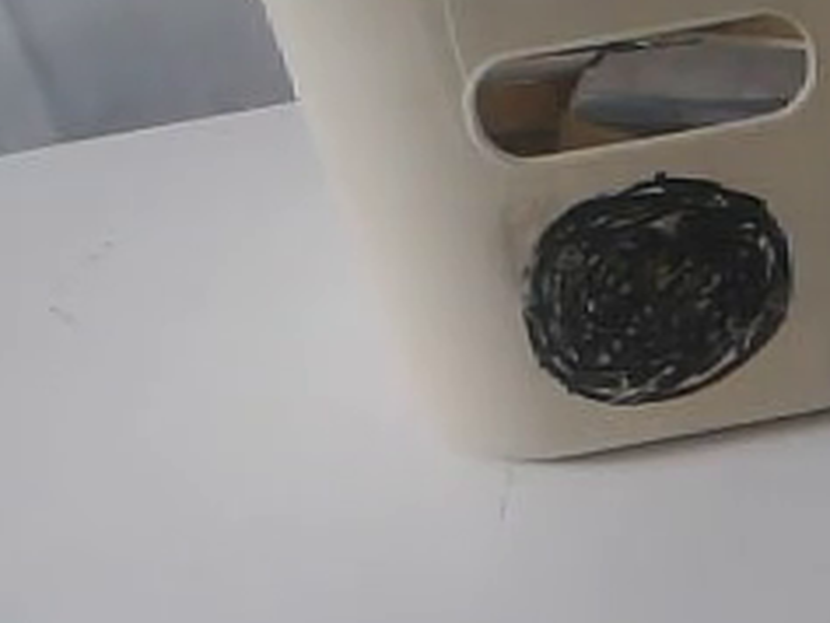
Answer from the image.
Question: How wide is the scribbled circle near (x=660, y=278), for grasping purposes? Tell me briefly.
Answer: About 7.1 cm.

Question: What depth would a depth sensor at the camera report for the scribbled circle near (x=660, y=278)? Tell me briefly.
Answer: 45.6 cm.

